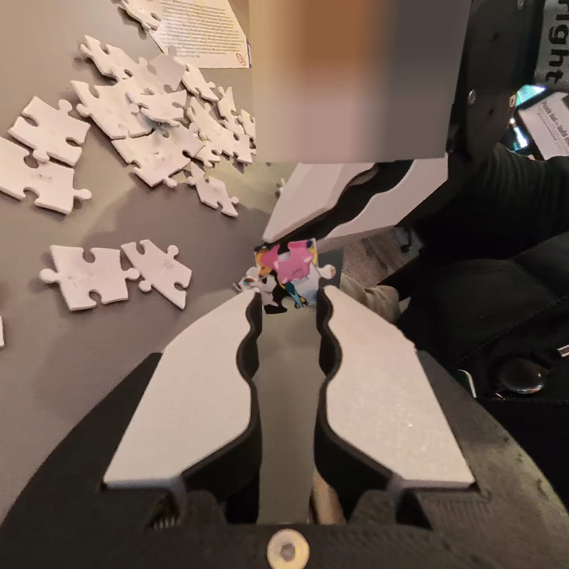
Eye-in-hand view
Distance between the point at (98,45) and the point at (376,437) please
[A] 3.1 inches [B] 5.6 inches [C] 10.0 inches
C
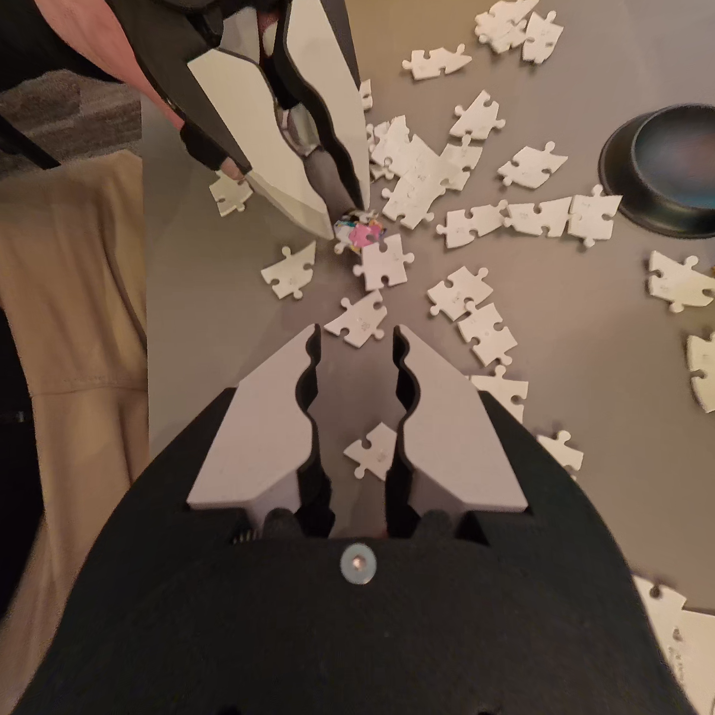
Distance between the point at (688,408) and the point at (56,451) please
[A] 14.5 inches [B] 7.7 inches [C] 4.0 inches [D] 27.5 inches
A
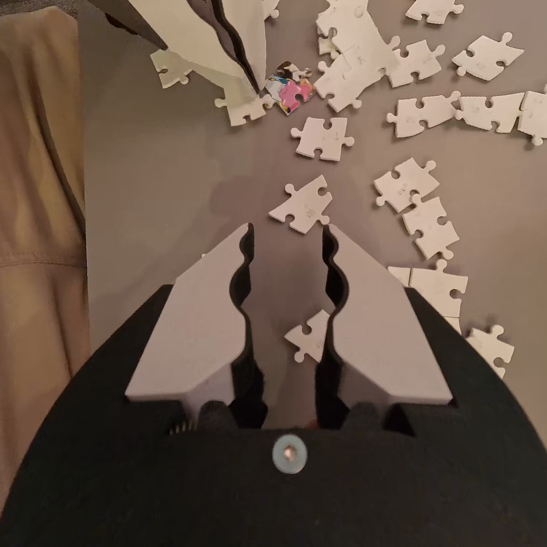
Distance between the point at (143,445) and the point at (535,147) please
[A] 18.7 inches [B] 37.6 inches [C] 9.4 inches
C
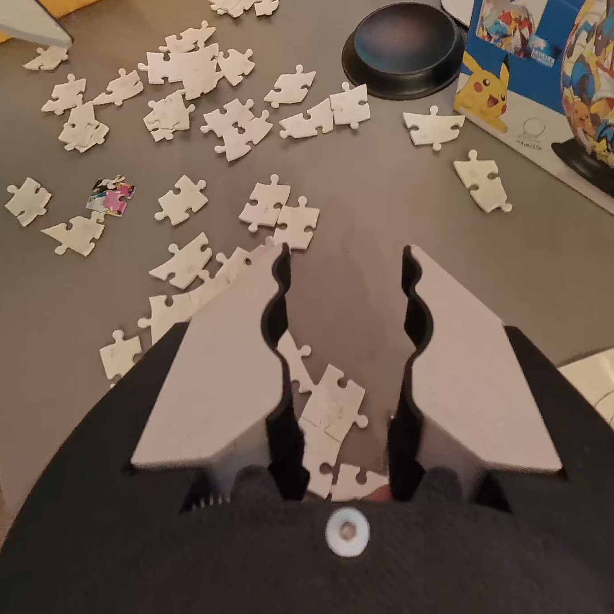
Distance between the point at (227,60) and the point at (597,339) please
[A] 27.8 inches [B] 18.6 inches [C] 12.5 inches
C
